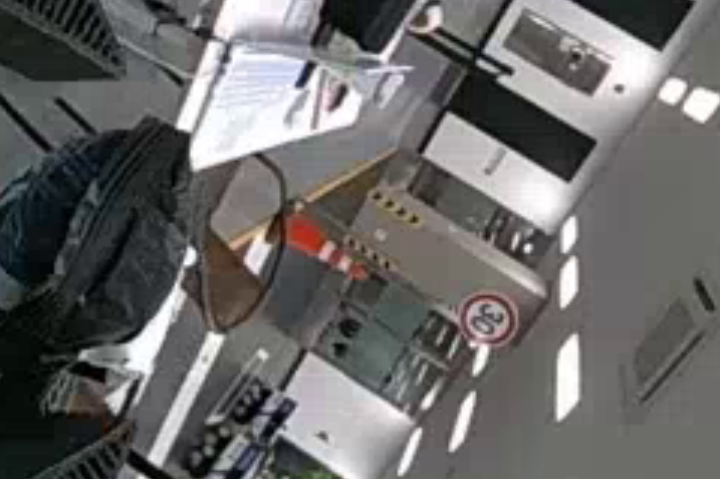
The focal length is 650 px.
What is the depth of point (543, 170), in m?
10.002
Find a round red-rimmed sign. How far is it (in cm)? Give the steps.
Position in the image: (489, 314)
Edge pixels: (462, 319), (516, 319)
Size in pixels = 516 − 462 = 54 px
True size ≈ 41.1 cm
Distance = focal length × true size / size in pixels = 650 × 41.1 / 54 = 494.7 cm
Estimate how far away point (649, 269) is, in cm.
527.9
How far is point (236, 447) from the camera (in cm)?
832.0
